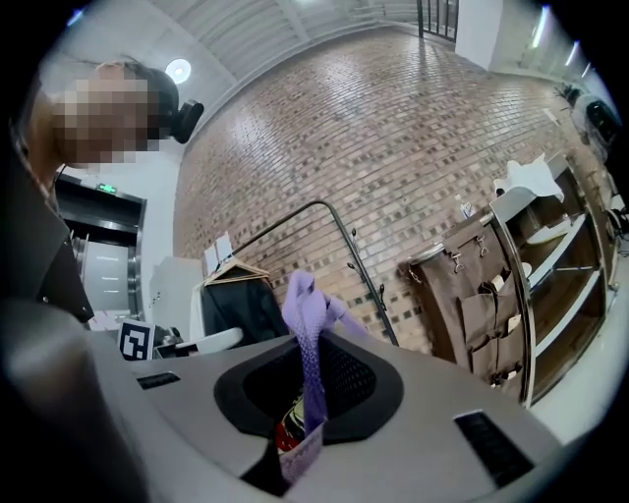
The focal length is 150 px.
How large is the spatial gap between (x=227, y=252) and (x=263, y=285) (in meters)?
0.603

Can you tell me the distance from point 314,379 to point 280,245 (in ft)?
3.465

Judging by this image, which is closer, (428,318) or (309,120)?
(428,318)

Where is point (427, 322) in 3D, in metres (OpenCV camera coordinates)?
(0.646, 0.416, 0.699)

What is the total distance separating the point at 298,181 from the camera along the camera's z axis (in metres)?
1.120

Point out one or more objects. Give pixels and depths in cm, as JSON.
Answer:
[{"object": "thin pole", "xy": [368, 281], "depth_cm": 63.4}, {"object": "strap", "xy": [305, 334], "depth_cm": 9.0}]

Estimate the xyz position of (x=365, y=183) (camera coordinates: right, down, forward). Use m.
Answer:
(0.333, -0.461, 0.931)

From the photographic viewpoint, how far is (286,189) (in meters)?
1.149

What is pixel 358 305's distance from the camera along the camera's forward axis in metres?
0.854

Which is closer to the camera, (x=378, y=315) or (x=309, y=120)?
(x=378, y=315)

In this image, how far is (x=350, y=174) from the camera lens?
3.196 ft

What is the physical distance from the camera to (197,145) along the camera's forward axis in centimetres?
221.5

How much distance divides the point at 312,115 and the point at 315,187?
0.902 metres

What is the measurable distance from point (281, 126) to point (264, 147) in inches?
12.37

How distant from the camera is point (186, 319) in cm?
107.8

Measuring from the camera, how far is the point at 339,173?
1004mm

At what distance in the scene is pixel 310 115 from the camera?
1.201 meters

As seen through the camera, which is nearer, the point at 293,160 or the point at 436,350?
the point at 436,350
